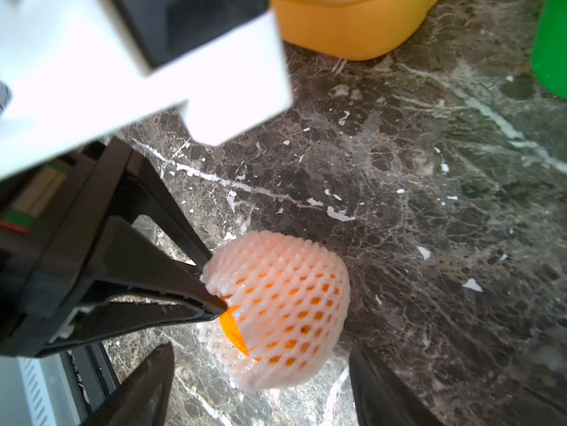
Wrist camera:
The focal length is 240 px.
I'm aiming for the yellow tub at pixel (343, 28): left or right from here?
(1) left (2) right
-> 2
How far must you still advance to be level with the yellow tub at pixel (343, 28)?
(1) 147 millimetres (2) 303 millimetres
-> 1
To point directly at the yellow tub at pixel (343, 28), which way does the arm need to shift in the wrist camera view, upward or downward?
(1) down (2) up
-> 2
